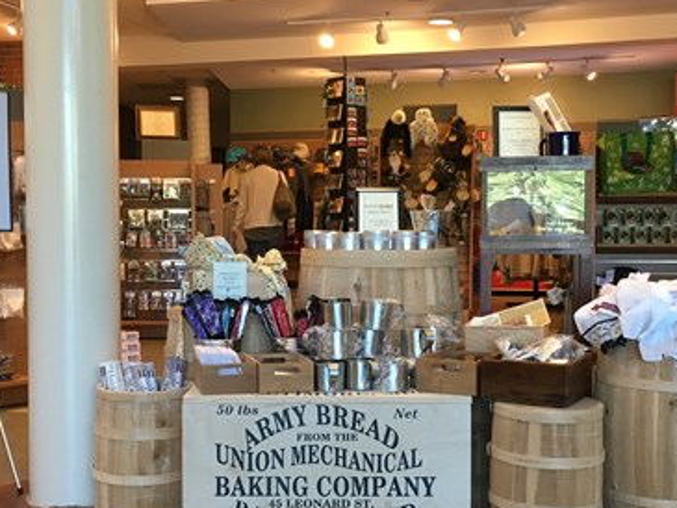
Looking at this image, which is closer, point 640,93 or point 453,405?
point 453,405

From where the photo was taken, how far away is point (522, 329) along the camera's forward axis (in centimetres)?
422

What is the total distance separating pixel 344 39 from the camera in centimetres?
1067

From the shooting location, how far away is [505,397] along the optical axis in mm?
3737

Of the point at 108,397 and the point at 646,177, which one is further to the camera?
the point at 646,177

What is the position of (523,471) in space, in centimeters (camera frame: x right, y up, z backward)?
(64, -76, -362)

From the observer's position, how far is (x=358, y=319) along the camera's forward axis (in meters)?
4.14

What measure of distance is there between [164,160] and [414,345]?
7392 mm

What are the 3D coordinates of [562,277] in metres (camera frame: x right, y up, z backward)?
(2.43, -0.25, -11.31)

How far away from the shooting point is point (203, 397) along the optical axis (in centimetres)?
382

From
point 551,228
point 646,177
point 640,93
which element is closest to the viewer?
point 551,228

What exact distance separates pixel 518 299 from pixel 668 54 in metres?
3.14

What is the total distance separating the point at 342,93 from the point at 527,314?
253 inches

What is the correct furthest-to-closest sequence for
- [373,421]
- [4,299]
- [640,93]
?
1. [640,93]
2. [4,299]
3. [373,421]

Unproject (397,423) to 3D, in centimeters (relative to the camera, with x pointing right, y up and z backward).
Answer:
(22, -62, -378)

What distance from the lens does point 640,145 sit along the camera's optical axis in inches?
338

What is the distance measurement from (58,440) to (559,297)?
272 cm

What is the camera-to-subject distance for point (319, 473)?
12.4 feet

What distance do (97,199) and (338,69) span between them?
25.9 feet

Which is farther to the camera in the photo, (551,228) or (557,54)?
(557,54)

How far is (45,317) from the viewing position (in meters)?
4.25

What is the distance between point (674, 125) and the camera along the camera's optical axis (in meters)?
8.72

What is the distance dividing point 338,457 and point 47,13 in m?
2.12
